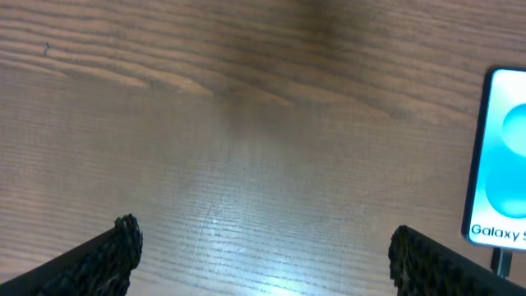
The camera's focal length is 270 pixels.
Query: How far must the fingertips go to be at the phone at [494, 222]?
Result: Distance is 255 mm.
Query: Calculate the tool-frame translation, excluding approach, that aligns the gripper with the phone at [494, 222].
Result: It's 208 mm to the right and 93 mm down.
